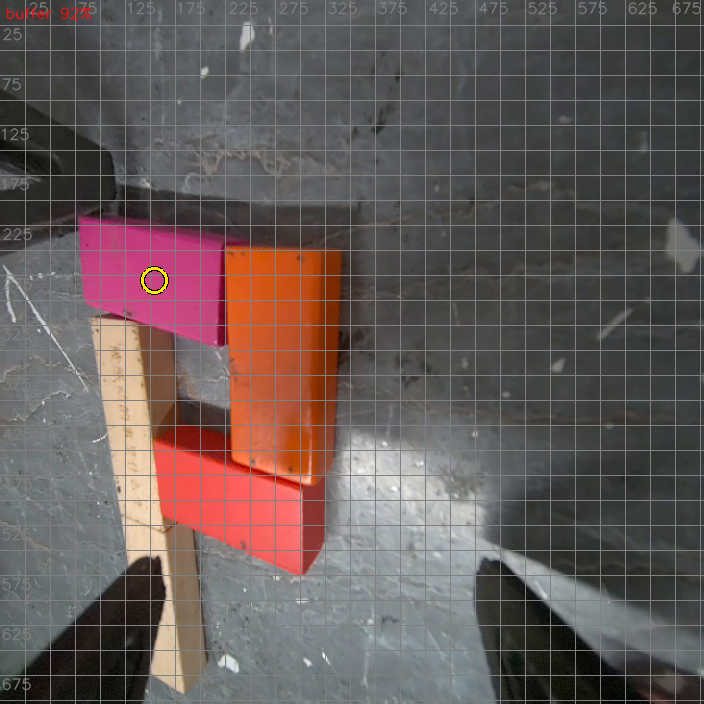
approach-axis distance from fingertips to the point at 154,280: 52 mm
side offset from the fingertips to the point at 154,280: 52 mm to the left
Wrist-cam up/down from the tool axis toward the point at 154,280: up
